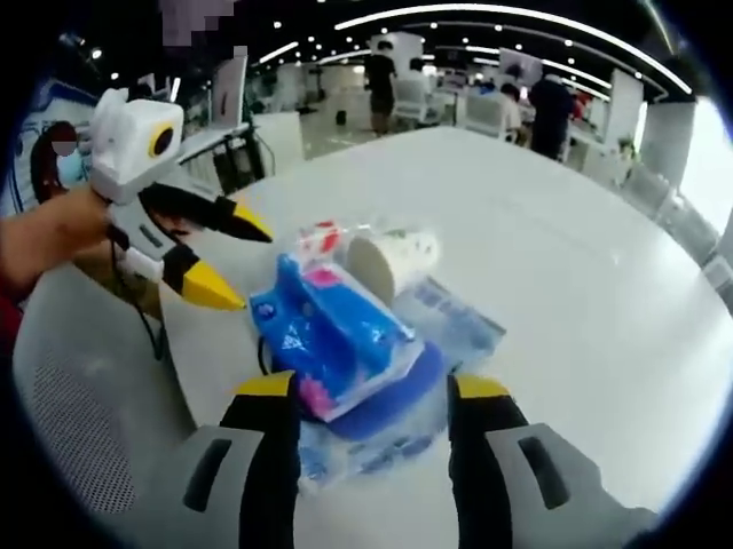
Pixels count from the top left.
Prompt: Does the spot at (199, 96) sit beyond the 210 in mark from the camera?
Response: no

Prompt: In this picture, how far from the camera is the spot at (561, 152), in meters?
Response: 1.744 m

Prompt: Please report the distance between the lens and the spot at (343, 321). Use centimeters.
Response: 17.4 cm

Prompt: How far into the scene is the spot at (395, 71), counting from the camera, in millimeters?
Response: 2358 mm

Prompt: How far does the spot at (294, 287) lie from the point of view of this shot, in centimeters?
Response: 19.9 cm

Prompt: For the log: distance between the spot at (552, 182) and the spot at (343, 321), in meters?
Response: 0.695 m

